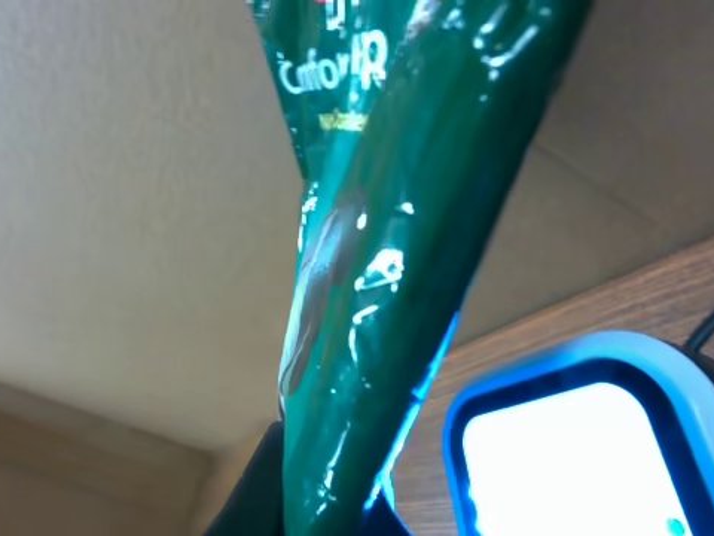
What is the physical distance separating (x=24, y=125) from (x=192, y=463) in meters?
0.700

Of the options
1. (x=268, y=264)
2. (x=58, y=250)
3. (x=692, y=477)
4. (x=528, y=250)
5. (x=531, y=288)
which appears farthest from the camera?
(x=58, y=250)

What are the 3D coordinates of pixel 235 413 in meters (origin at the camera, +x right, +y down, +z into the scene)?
(-0.146, 0.174, 0.568)

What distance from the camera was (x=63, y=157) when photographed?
22.9cm

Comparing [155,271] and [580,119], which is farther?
[155,271]

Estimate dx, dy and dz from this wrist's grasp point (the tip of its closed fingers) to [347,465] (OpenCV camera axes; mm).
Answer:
(8, -10, -34)

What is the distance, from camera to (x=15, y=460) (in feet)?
2.249

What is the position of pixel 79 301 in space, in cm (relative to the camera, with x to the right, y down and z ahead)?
(-22.7, 2.8, 37.4)

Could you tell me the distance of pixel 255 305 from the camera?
332mm

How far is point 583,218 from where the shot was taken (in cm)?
21.5

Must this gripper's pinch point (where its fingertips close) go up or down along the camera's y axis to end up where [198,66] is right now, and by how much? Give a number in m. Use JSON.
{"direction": "up", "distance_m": 0.110}

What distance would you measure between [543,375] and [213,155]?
16.1 centimetres

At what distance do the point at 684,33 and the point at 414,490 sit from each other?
0.274 m

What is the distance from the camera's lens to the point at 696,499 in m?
0.109

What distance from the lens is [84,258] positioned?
0.314m

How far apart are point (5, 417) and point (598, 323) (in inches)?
32.45

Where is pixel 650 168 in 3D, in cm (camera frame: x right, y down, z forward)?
(10.8, -3.7, 18.9)

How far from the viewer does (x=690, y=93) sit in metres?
0.162

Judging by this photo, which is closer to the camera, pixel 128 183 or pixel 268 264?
pixel 128 183

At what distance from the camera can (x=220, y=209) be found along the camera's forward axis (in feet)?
0.814

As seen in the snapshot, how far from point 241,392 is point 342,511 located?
1.516ft

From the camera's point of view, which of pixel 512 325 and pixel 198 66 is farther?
pixel 512 325

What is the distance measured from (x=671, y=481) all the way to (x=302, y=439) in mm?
93

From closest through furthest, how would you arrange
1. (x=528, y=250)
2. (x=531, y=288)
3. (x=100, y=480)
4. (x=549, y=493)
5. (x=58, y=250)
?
(x=549, y=493)
(x=528, y=250)
(x=531, y=288)
(x=58, y=250)
(x=100, y=480)

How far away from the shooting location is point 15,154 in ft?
0.761

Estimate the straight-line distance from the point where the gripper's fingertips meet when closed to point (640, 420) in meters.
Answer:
0.080

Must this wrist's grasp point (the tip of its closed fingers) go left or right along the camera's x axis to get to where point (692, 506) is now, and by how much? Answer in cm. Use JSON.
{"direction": "right", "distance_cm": 8.0}
